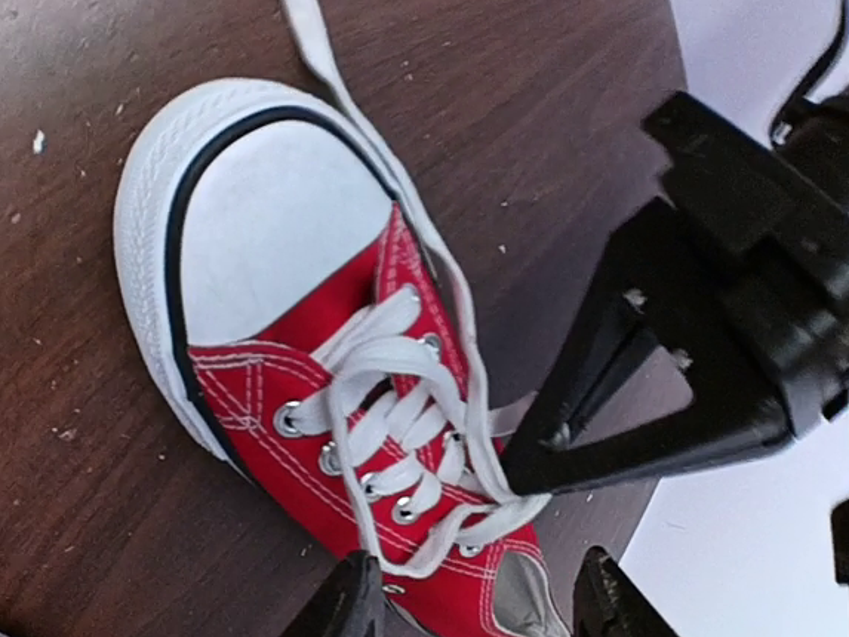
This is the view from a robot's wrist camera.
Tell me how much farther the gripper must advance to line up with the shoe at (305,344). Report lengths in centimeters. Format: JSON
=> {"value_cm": 3.7}
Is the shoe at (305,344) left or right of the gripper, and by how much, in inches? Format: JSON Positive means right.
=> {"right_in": -1.6}
